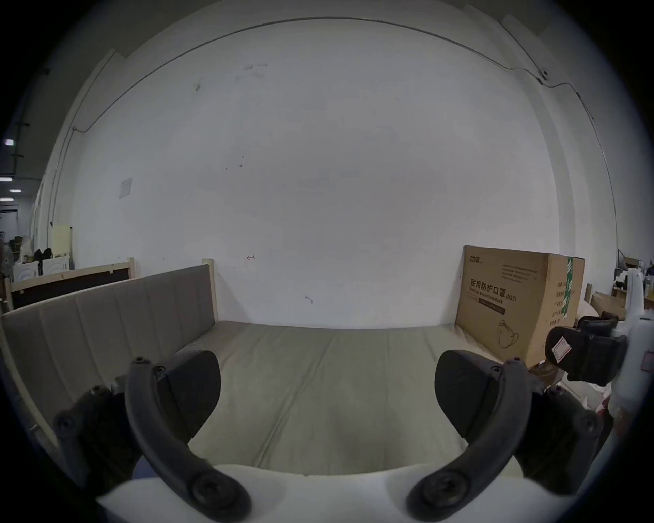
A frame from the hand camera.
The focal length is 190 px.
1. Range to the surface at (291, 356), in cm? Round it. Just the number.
75
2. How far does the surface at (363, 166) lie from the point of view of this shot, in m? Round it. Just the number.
0.95
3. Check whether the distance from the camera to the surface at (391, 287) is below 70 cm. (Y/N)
N
